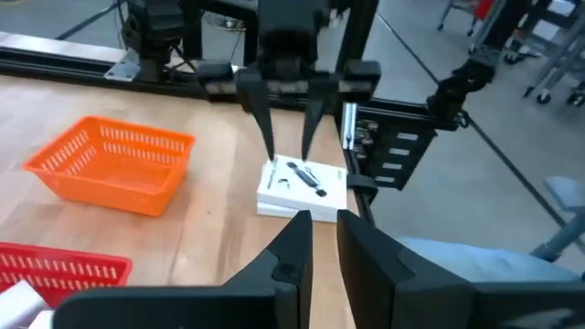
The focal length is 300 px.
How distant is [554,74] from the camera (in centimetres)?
322.8

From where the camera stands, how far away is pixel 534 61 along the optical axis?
14.953ft

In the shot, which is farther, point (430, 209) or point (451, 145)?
point (451, 145)

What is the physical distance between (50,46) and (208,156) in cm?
47.3

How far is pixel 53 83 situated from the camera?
0.53 m

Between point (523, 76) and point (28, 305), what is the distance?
526.4 centimetres

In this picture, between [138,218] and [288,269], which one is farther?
[138,218]

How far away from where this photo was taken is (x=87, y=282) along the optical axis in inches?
10.49

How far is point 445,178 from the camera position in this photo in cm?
198.2

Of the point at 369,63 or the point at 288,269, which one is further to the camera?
the point at 369,63

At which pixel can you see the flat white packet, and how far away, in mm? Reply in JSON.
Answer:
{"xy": [302, 190], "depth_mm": 388}

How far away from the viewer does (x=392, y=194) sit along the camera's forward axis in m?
1.77

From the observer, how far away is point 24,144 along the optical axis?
1.349 feet

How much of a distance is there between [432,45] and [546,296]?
4.70 meters

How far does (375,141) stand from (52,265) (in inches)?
22.99

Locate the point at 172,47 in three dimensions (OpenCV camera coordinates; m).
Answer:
(-0.231, -0.225, 0.552)

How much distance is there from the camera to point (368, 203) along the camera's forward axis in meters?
0.47

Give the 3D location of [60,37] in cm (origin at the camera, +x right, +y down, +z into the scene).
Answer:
(-198.1, -109.8, 247.3)
